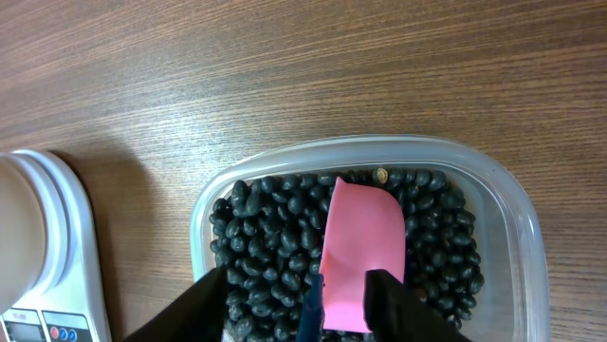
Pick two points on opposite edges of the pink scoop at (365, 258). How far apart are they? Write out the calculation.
Real span ≈ 3.5 cm
Endpoints: (324, 252), (404, 265)
Apparent span = √((404 - 324)² + (265 - 252)²) = 81 px
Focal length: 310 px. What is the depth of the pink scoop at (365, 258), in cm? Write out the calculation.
Depth = focal length · real span / apparent span = 310 · 3.5 / 81 = 13.4 cm
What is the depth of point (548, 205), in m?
0.172
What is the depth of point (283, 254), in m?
0.155
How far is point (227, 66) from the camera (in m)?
0.239
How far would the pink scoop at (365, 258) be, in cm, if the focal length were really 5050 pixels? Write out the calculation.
Depth = focal length · real span / apparent span = 5050 · 3.5 / 81 = 218.2 cm
